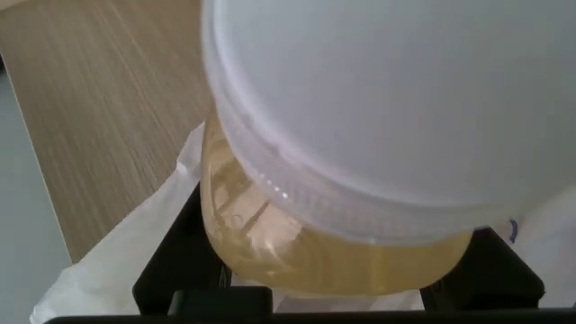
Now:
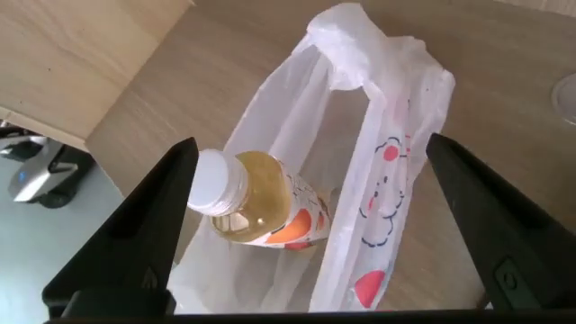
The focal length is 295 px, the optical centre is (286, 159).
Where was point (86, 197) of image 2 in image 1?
out of view
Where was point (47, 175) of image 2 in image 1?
out of view
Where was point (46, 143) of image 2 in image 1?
out of view
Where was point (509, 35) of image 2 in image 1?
out of view
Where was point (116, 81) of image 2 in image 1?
out of view
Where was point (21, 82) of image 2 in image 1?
out of view
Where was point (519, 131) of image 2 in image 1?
out of view
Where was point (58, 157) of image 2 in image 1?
out of view
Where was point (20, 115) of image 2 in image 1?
out of view
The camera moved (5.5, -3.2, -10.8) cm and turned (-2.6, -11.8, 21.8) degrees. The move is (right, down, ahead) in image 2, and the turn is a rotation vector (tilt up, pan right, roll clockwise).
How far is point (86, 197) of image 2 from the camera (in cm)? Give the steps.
In image 1: out of view, so can't triangulate
Estimated depth ≈ 151.0 cm
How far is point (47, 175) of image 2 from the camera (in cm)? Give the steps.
In image 1: out of view, so can't triangulate
Estimated depth ≈ 136.3 cm
